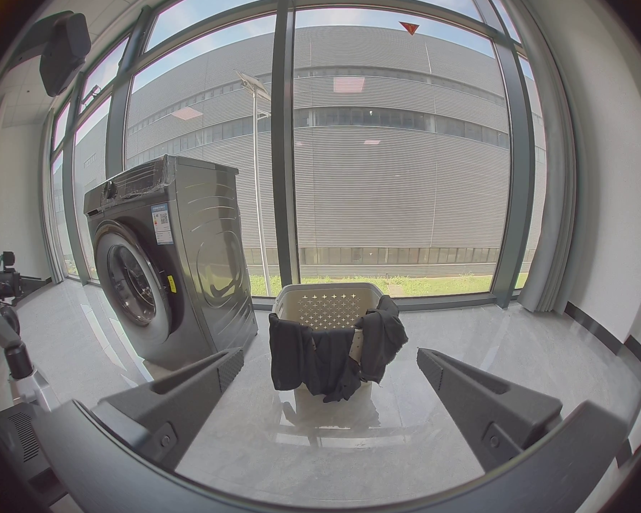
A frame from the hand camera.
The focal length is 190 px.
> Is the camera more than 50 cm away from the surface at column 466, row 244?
Yes
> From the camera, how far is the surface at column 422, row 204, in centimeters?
96.8 cm
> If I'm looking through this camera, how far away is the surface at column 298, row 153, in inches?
36.9 in
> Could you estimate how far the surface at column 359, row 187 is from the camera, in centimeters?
96.9 cm
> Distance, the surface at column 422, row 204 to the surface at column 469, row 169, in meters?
0.400 m
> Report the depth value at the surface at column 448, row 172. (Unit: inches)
35.2 in
